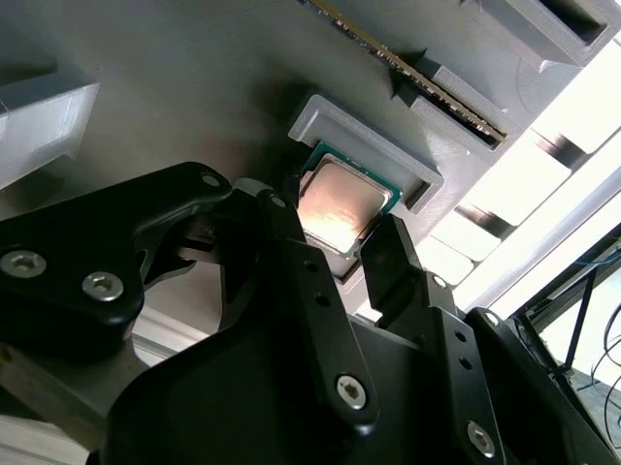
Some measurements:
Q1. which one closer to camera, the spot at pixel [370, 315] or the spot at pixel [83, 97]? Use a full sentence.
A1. Of the two, the spot at pixel [370, 315] and the spot at pixel [83, 97], the one nearest the camera is the spot at pixel [83, 97].

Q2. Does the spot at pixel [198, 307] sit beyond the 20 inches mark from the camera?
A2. no

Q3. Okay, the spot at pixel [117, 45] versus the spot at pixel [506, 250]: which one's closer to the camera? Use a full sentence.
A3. Of the spot at pixel [117, 45] and the spot at pixel [506, 250], the shallower in depth is the spot at pixel [117, 45].

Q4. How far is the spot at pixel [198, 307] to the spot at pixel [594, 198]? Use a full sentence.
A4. The spot at pixel [198, 307] and the spot at pixel [594, 198] sit about 7.4 inches from each other.

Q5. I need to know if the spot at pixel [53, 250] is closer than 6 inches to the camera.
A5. yes

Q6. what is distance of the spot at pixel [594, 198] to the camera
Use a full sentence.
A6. The range from the camera to the spot at pixel [594, 198] is 6.4 inches.

